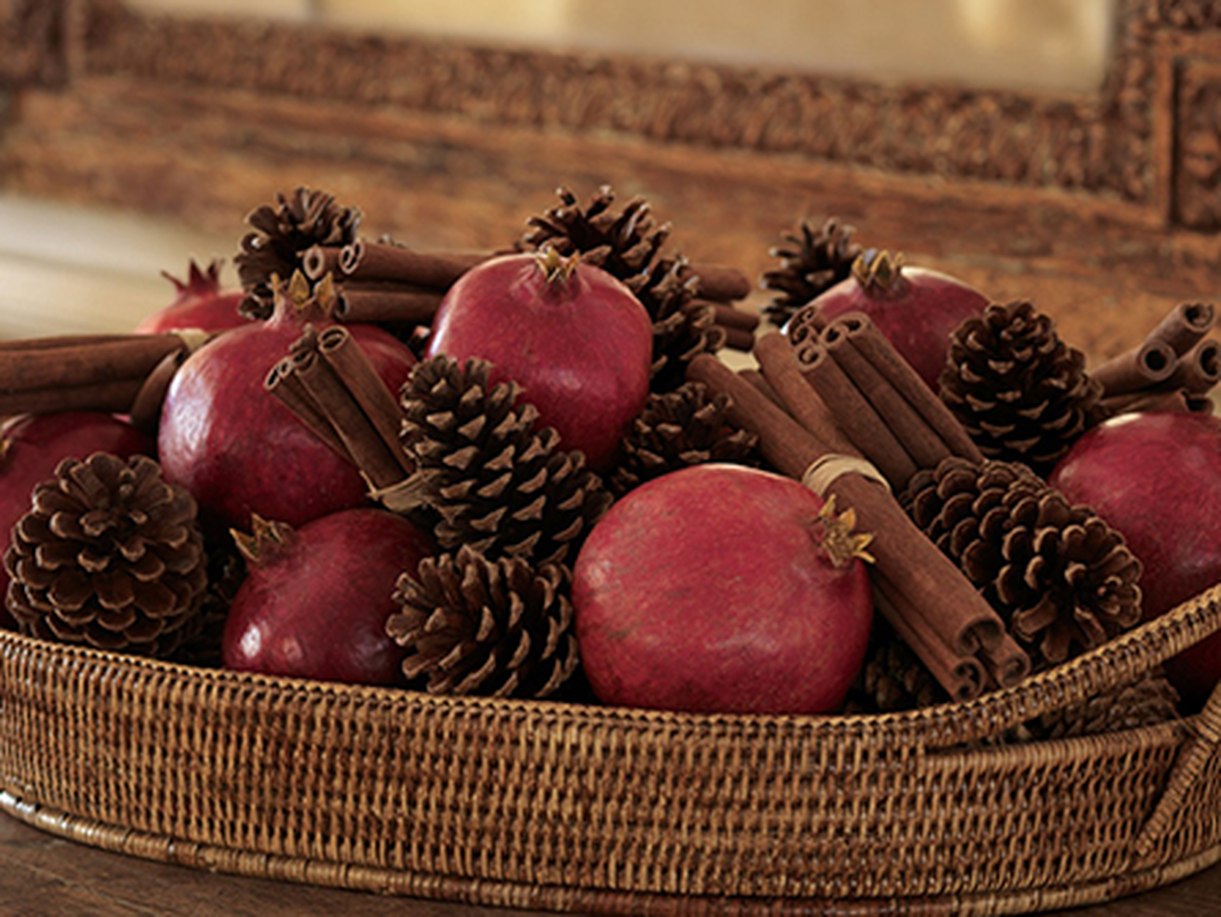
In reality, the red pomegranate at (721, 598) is 8.9cm wide.
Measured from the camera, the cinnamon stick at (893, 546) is 95.2cm away.
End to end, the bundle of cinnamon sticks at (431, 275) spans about 15.2cm.
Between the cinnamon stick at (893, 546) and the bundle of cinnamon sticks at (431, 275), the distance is 20.0cm.
